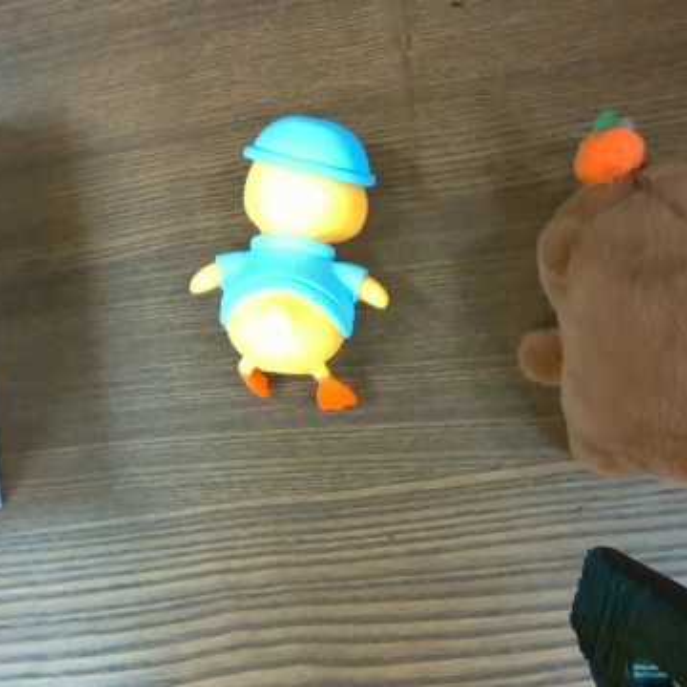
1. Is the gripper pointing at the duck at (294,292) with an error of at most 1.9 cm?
Yes
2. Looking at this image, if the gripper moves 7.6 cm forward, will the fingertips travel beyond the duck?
No
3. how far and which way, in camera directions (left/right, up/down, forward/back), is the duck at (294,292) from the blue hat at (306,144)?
0.5 cm left, 5.8 cm down, 0.9 cm back
